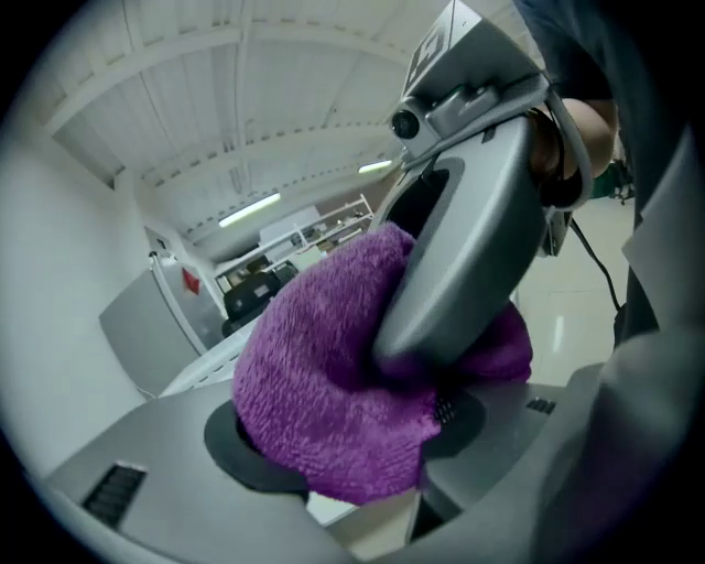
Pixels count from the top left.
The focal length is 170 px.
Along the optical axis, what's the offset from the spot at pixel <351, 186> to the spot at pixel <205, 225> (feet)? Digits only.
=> -5.7
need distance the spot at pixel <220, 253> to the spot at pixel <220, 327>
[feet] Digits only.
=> 11.2
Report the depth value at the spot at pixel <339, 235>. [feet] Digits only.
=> 12.7
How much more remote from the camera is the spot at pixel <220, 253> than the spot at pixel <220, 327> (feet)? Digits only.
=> 7.9
